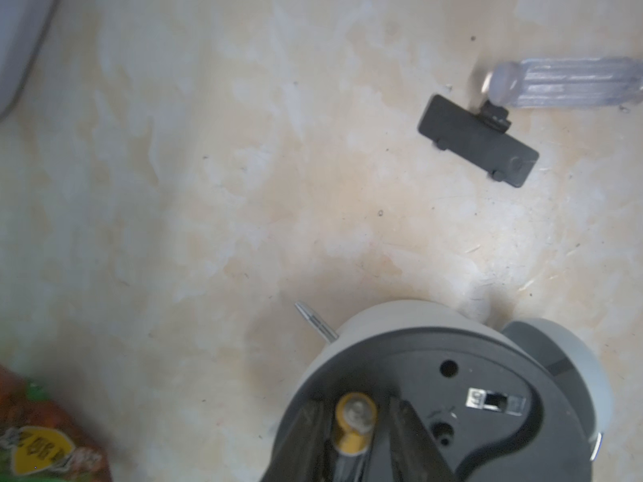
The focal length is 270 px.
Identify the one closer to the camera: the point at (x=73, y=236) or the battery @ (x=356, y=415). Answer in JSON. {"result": "battery @ (x=356, y=415)"}
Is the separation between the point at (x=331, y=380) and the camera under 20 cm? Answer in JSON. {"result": true}
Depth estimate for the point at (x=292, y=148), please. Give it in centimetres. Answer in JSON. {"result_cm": 12.7}
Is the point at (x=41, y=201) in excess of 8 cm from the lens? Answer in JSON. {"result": true}
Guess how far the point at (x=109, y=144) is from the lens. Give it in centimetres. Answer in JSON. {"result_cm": 13.7}
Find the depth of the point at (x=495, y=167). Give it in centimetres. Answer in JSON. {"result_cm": 11.6}
